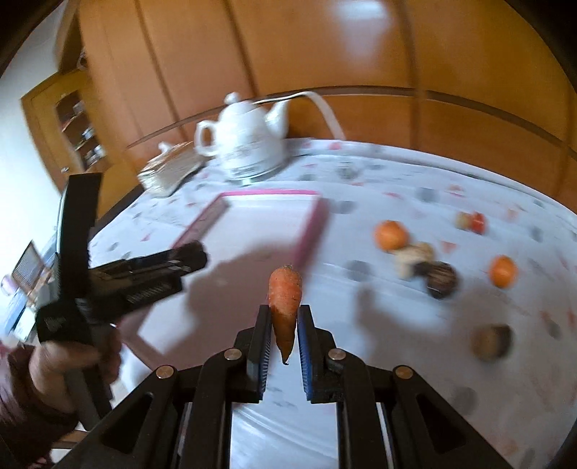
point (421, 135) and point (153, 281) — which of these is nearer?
point (153, 281)

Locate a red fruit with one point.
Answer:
(478, 222)

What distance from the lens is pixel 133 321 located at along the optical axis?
9.68 inches

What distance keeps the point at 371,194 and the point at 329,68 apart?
29.3 centimetres

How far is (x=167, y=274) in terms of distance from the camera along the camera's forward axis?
0.144 meters

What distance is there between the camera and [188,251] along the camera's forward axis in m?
0.203

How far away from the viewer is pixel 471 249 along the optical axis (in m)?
0.220

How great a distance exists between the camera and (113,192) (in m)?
1.931

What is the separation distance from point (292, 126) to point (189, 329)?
49.2 centimetres

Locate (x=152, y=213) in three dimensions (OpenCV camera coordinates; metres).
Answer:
(-0.348, -0.101, 0.506)

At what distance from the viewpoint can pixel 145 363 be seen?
0.181 metres

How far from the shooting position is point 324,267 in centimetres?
25.3

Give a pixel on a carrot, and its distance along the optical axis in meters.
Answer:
[285, 299], 0.117 meters

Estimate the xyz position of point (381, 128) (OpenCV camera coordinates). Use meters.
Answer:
(0.204, -0.259, 0.381)

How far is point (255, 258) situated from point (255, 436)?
0.687ft

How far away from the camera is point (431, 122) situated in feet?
1.019

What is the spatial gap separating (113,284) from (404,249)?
26.5 cm

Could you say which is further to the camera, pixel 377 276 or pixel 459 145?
pixel 459 145

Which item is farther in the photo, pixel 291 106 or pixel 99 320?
pixel 291 106
